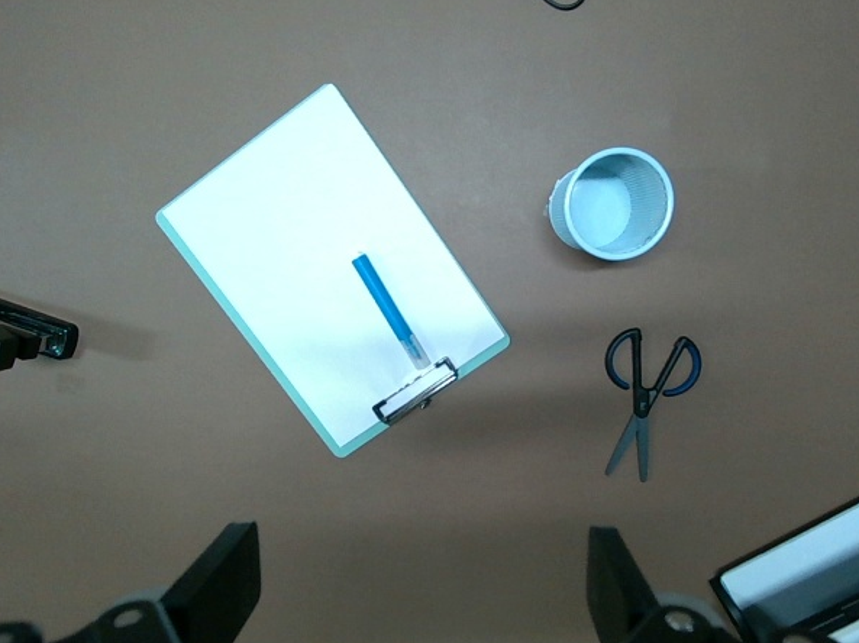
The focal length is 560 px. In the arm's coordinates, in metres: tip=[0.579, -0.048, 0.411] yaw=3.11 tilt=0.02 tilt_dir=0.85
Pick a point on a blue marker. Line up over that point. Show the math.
Blue marker: pixel (370, 277)
Spot straight below the gripper: (456, 342)
Gap right in the image ≈ -0.083 m
Gap up in the image ≈ 0.066 m
Image right, in the arm's axes = (cos(yaw), sin(yaw)) = (cos(3.11), sin(3.11)) = (-1.000, 0.032)
Image up, in the arm's axes = (-sin(yaw), cos(yaw)) = (-0.032, -1.000)
Move = gap right * image right + gap up * image up = -0.083 * (-1.000, 0.032) + 0.066 * (-0.032, -1.000) = (0.081, -0.069) m
Goal = tip + move = (0.579, -0.048) + (0.081, -0.069) = (0.660, -0.117) m
Distance to move = sqrt(0.081^2 + (-0.069)^2) = 0.106 m
Lined up before moving (within 0.02 m)? 0.106 >= 0.02, so no
